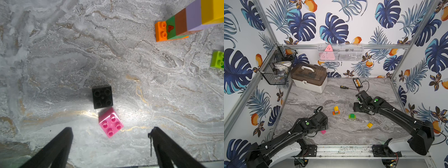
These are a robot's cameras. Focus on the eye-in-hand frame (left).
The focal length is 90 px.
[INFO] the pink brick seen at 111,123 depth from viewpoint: 163 millimetres.
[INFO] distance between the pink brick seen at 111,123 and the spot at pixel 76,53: 124 millimetres.
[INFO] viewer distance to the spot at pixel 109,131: 160 millimetres.
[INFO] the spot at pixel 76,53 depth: 156 millimetres.
